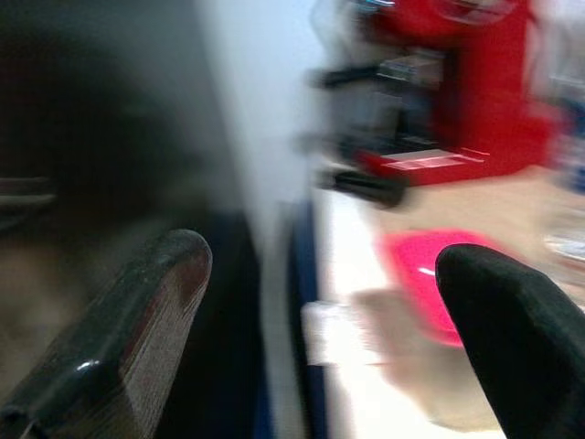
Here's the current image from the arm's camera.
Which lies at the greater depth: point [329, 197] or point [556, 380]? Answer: point [329, 197]
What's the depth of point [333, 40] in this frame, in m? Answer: 0.574 m
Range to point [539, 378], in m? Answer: 0.063 m
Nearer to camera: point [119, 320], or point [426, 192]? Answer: point [119, 320]
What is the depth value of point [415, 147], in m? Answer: 0.512 m
